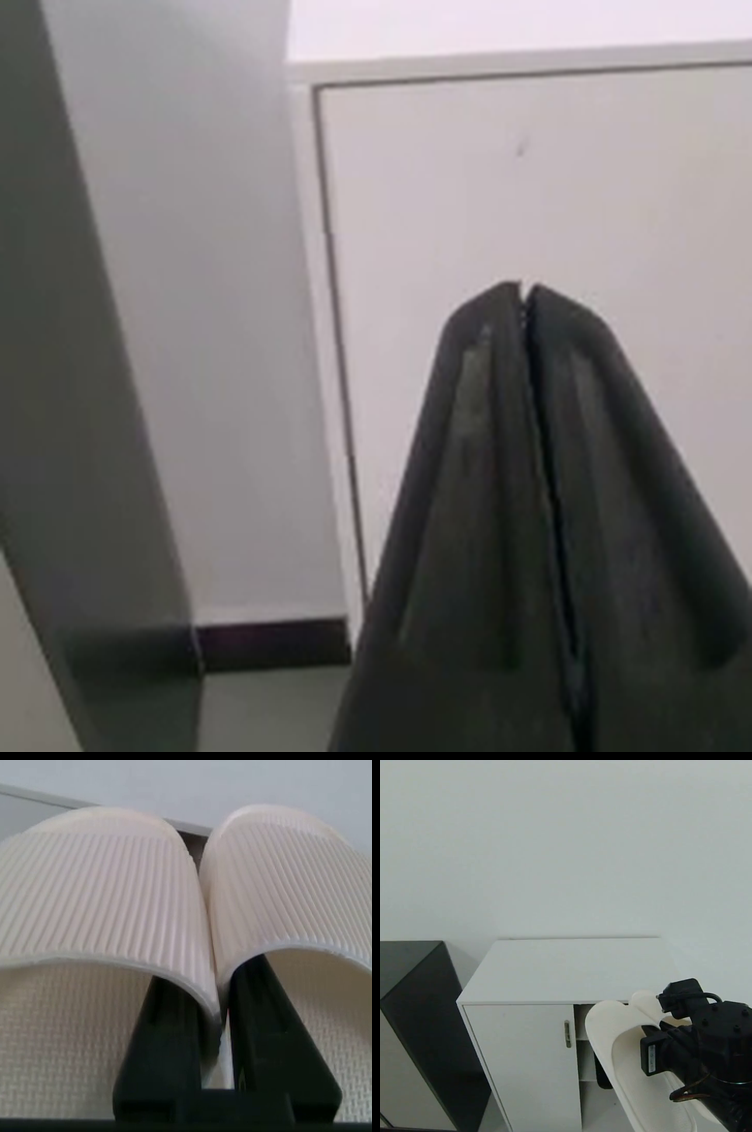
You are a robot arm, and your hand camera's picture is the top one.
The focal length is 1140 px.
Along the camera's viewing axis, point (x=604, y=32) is 0.43 m out.
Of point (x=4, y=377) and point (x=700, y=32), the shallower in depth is point (x=700, y=32).
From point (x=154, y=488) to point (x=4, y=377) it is 0.34 m.
